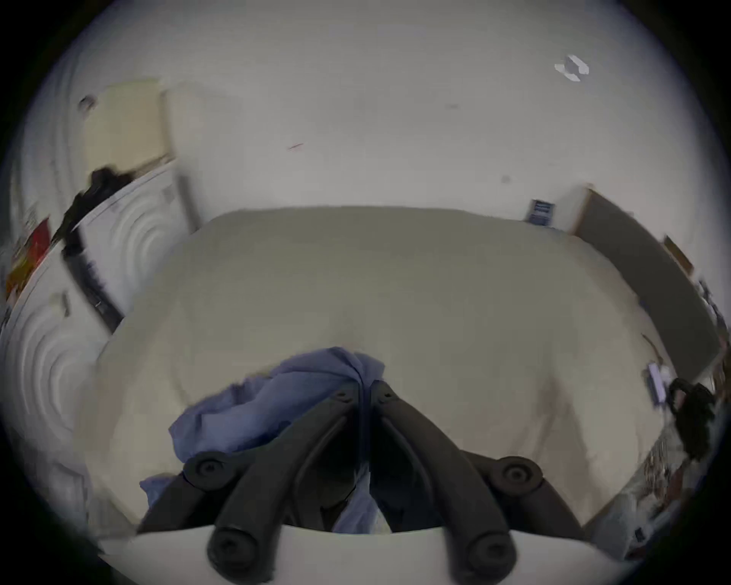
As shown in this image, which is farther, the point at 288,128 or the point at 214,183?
the point at 214,183

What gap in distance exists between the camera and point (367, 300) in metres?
0.456

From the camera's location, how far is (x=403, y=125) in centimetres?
68.6

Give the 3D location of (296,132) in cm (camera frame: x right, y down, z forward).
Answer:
(-28.6, -66.2, 69.9)

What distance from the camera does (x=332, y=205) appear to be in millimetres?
928

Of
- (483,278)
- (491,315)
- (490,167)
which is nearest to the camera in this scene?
(491,315)

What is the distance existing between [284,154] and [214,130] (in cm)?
38.7

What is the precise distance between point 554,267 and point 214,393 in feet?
3.336

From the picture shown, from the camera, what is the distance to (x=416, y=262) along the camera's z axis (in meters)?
0.563

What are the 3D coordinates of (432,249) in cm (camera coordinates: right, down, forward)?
(19.9, -13.3, 62.0)

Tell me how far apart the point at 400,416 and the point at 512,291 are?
55.2 centimetres

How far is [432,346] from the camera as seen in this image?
372 mm

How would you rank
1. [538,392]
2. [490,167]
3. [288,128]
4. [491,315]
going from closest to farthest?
[538,392], [491,315], [288,128], [490,167]

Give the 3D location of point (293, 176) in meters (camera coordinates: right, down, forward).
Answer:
(-0.321, -0.515, 0.831)

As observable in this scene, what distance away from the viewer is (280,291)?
472mm

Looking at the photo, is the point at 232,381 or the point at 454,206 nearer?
the point at 232,381

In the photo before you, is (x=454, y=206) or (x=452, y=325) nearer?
(x=452, y=325)

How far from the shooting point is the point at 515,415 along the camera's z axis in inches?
10.50

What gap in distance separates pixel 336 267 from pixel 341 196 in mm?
515

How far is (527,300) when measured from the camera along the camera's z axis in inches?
18.05

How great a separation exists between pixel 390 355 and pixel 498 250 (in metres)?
0.556

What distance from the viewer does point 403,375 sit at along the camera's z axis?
0.332 m

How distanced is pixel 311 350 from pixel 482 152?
1020 millimetres
